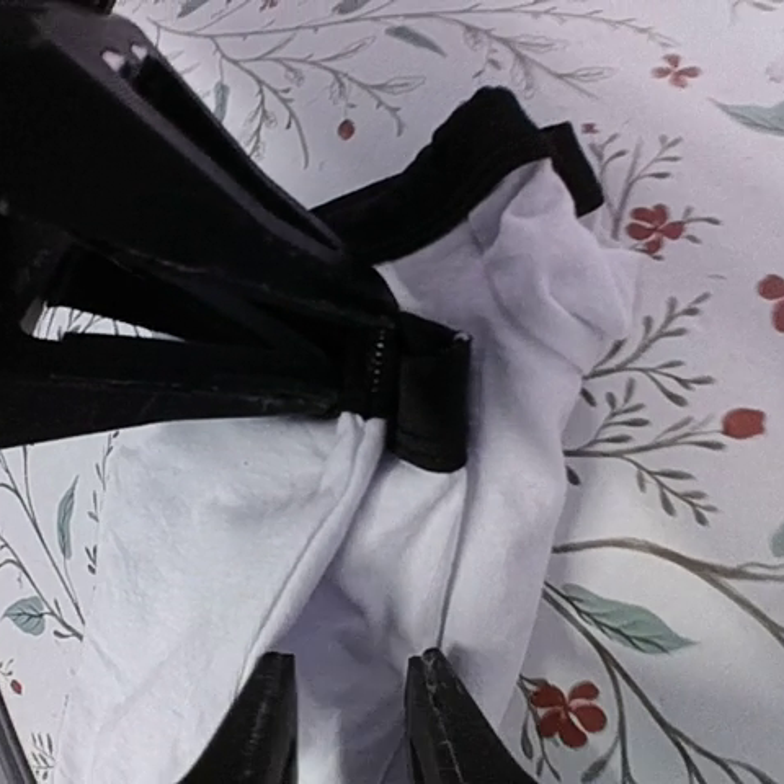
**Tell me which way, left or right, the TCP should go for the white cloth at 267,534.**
left

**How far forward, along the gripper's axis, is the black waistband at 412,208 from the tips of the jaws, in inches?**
2.4 inches

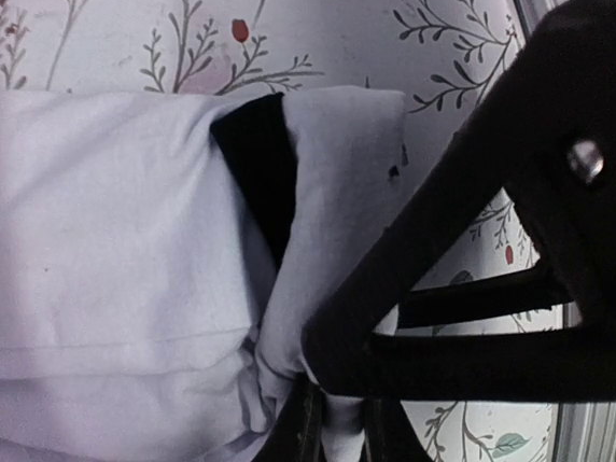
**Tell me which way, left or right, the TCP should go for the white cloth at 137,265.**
left

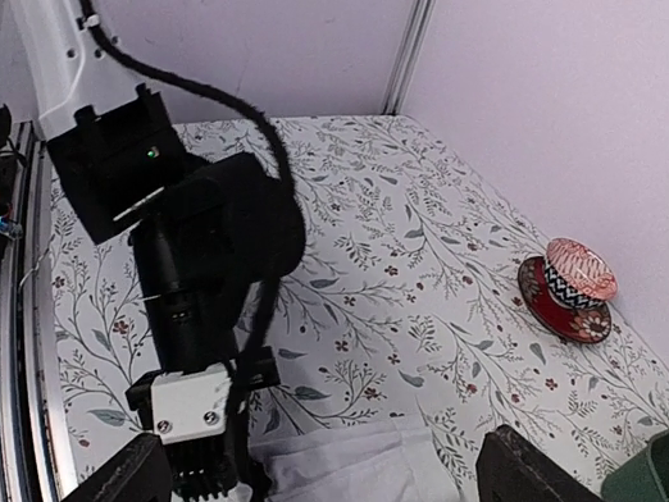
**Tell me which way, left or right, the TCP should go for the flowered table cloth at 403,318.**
right

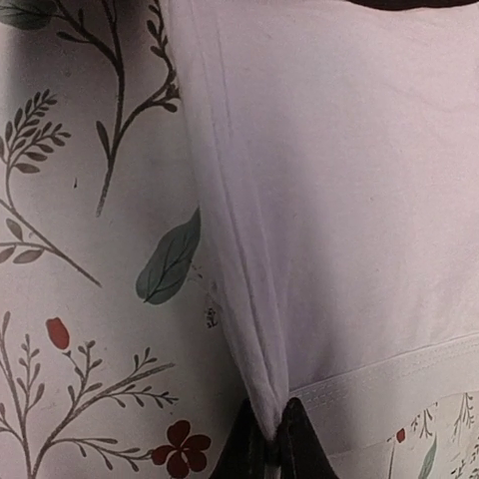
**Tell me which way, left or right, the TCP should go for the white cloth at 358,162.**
right

